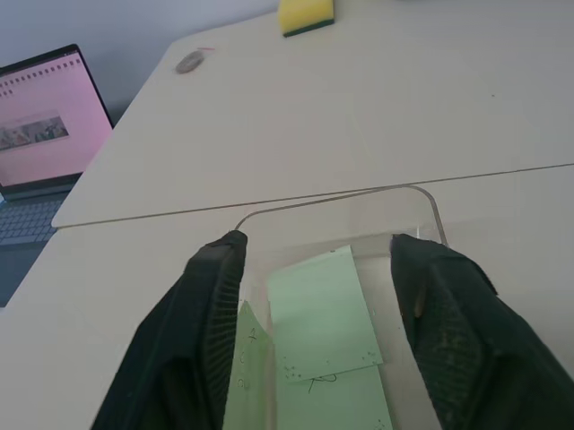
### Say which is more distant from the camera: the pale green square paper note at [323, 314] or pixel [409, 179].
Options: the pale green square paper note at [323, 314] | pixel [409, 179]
pixel [409, 179]

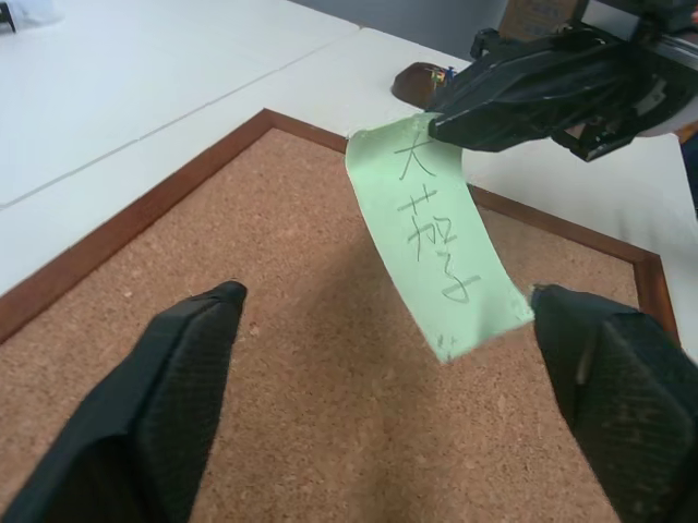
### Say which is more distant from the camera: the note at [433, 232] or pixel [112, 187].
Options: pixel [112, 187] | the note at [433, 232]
pixel [112, 187]

